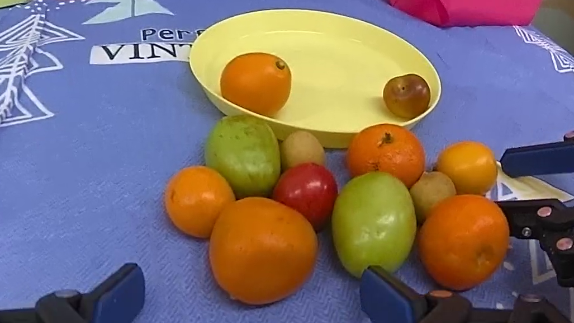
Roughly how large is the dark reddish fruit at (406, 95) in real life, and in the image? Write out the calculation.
Physical size ≈ 2.9 cm
Edges: (398, 76), (416, 117)
Size in pixels = √((416 − 398)² + (117 − 76)²) = 45 px
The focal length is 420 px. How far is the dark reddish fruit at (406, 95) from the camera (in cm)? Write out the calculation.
Depth = focal length × physical size / size in pixels = 420 × 2.9 / 45 = 27.1 cm
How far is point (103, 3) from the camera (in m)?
0.396
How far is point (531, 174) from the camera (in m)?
0.213
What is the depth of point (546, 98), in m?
0.328
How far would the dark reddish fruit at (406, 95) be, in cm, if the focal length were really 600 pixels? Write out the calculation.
Depth = focal length × physical size / size in pixels = 600 × 2.9 / 45 = 38.7 cm
